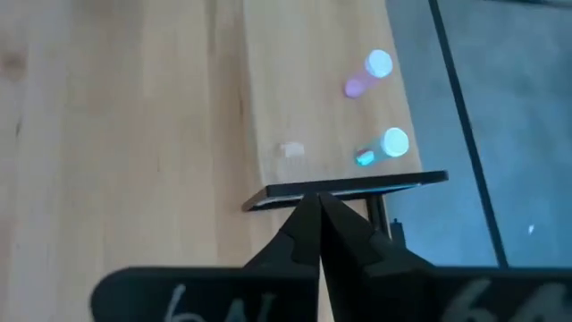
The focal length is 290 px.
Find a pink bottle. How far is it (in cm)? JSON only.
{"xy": [378, 65], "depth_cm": 29.1}
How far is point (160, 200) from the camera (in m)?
0.395
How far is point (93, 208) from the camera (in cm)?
36.9
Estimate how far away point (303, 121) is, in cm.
32.0
